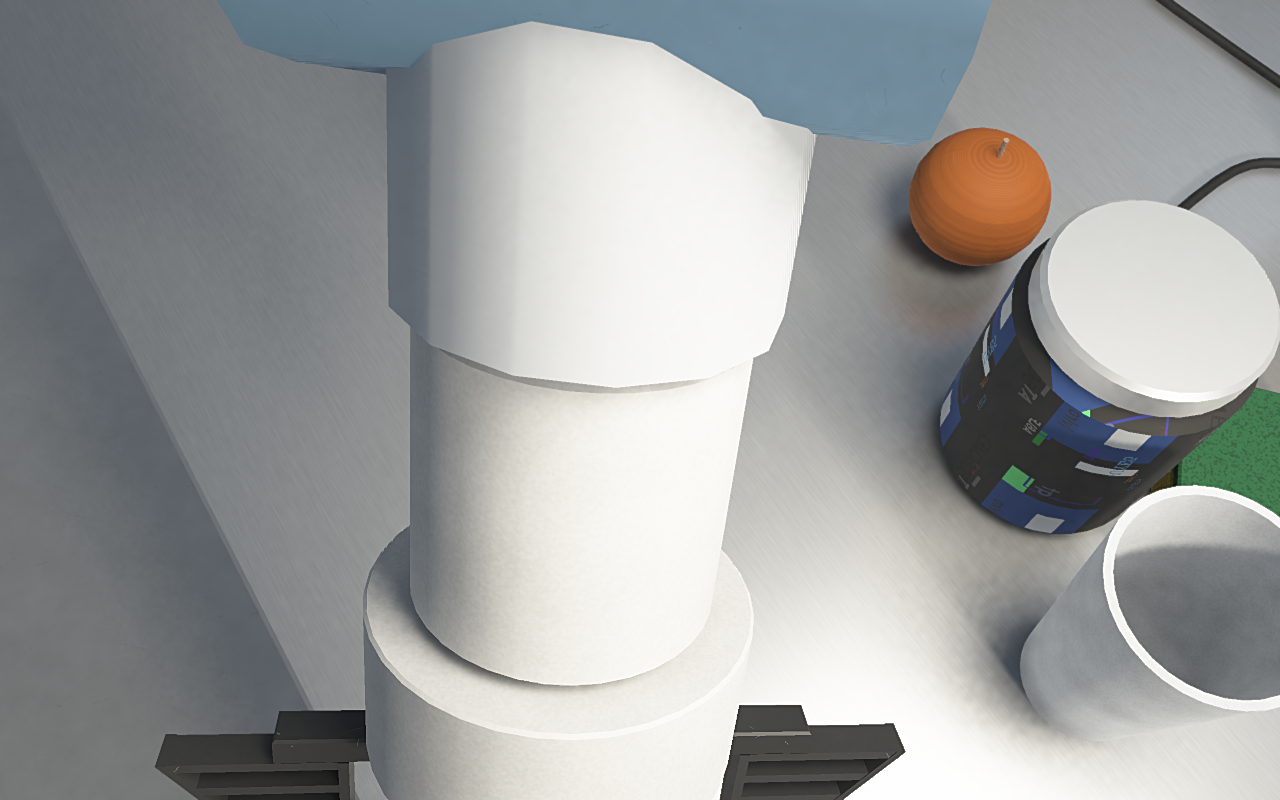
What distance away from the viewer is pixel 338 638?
1.381ft

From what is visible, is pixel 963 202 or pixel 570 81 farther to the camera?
pixel 963 202

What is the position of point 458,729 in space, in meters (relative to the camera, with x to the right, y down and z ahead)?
(-0.028, 0.052, 0.173)

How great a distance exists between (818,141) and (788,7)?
1.441 feet

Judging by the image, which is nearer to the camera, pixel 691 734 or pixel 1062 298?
pixel 691 734

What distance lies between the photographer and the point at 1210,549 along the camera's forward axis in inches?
14.39

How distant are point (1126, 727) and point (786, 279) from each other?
0.283m

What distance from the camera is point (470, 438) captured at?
0.519 ft

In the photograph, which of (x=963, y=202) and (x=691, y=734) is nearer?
(x=691, y=734)

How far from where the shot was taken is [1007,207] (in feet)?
1.524

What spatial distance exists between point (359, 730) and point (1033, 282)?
270 millimetres

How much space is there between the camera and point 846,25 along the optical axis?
0.383 feet

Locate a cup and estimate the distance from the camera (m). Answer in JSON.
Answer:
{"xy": [1176, 609], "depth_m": 0.394}

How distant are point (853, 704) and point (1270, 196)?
332mm

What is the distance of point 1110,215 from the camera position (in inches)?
14.90

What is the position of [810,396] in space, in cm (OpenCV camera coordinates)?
(7.4, -0.2, 47.6)

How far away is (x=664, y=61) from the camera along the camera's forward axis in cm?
12.6

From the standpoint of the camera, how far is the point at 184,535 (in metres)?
1.234
